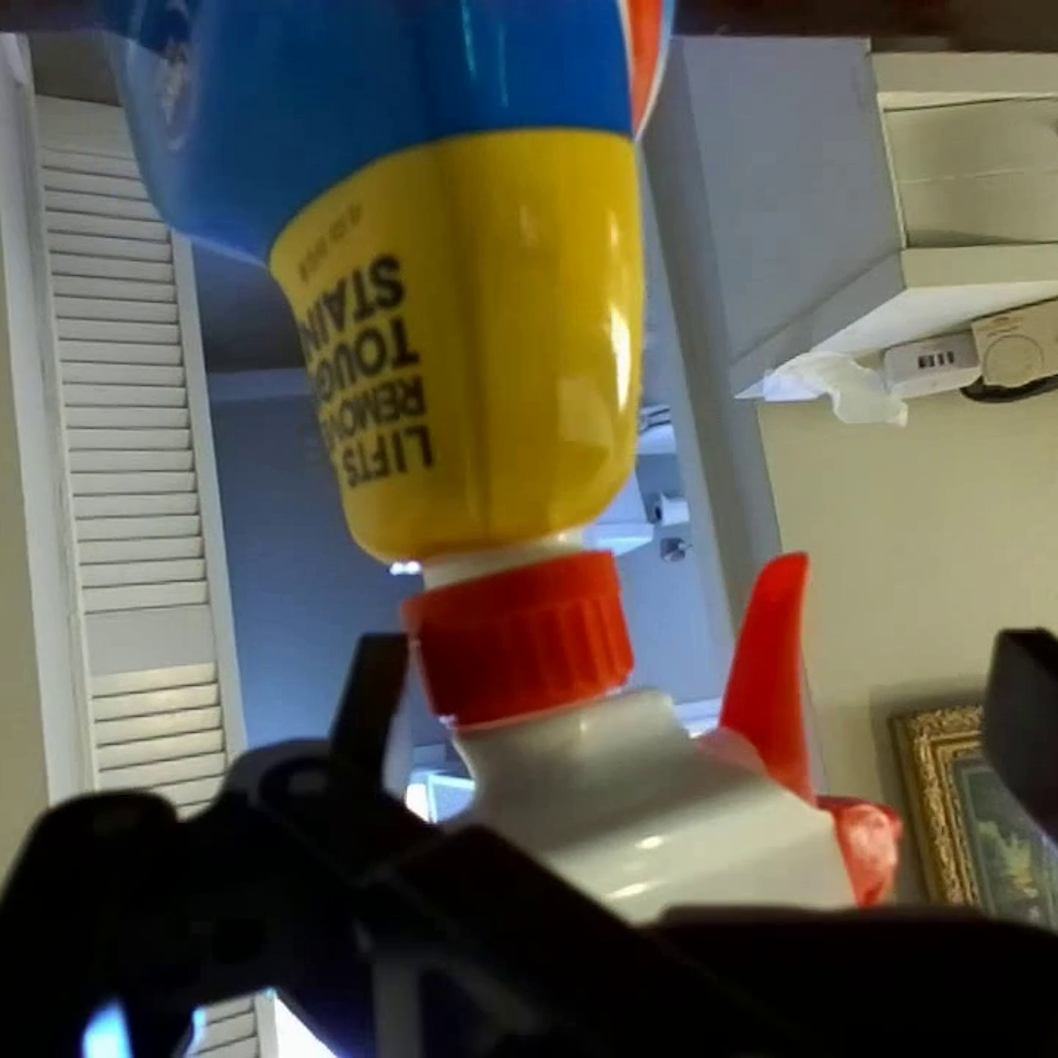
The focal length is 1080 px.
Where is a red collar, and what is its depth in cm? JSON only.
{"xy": [523, 639], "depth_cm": 17.6}
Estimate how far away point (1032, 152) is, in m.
1.029
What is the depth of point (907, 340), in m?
1.097
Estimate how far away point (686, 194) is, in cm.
141.4
